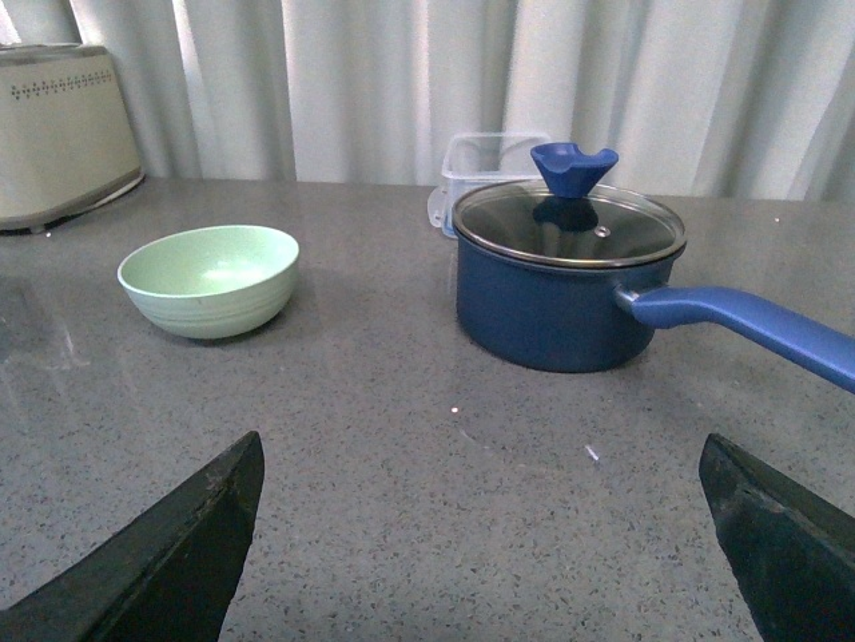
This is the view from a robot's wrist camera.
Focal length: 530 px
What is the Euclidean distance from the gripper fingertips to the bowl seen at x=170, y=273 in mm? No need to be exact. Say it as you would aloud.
four hundred eleven millimetres
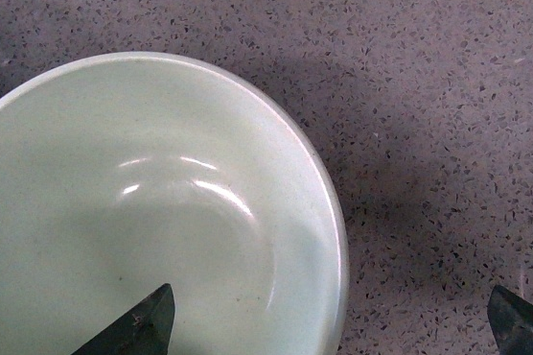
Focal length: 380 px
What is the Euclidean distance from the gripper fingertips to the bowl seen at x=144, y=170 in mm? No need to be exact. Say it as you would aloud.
ninety-two millimetres
